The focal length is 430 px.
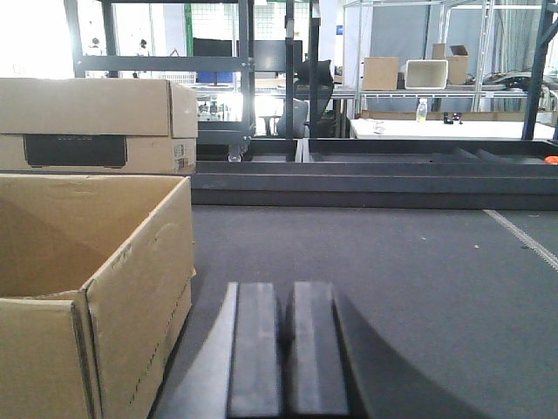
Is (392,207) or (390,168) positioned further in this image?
(390,168)

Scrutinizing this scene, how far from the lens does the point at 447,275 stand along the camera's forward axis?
2.386 feet

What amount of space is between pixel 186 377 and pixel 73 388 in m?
0.280

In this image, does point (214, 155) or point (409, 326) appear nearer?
point (409, 326)

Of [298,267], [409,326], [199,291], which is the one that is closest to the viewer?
[409,326]

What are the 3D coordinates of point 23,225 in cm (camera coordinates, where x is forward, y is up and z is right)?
(61.6, -4.3, -36.2)

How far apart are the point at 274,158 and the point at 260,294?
1785 millimetres

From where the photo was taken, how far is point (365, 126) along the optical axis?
2.446 m

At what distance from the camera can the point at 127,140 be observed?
1086 millimetres

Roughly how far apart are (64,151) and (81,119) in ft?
0.432

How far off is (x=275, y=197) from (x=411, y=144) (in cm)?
111.9

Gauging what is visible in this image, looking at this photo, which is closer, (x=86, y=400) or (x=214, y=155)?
(x=86, y=400)

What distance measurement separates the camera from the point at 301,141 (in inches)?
76.25

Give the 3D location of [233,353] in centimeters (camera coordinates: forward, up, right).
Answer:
(8.1, -3.0, -0.8)

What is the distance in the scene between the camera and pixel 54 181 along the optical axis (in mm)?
597

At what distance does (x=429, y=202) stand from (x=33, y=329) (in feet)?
2.959

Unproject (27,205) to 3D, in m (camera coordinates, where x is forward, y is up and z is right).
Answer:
(0.613, -0.015, -0.353)

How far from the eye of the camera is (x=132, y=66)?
1714mm

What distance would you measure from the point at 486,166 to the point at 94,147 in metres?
1.051

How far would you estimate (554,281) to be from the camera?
2.316 feet

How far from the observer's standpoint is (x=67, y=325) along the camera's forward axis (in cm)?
29.2

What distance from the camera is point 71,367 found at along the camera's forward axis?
0.996 ft

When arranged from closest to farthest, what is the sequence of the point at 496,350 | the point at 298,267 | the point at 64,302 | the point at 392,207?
the point at 64,302 → the point at 496,350 → the point at 298,267 → the point at 392,207
